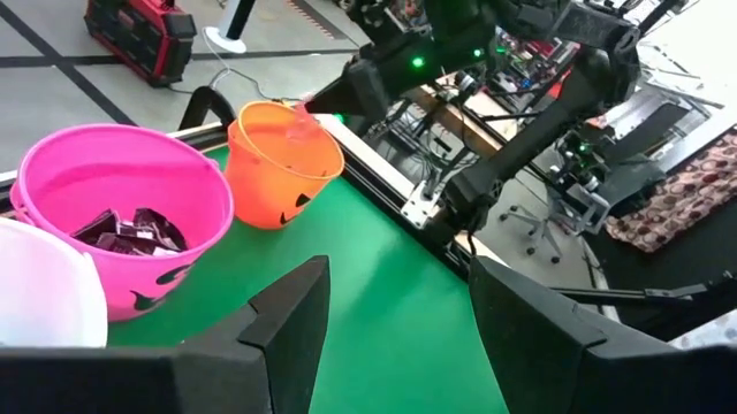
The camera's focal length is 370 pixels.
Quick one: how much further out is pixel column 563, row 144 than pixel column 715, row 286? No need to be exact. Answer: around 1.2 meters
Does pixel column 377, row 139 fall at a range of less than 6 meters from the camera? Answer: yep
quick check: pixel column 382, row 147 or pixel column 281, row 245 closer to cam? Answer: pixel column 281, row 245
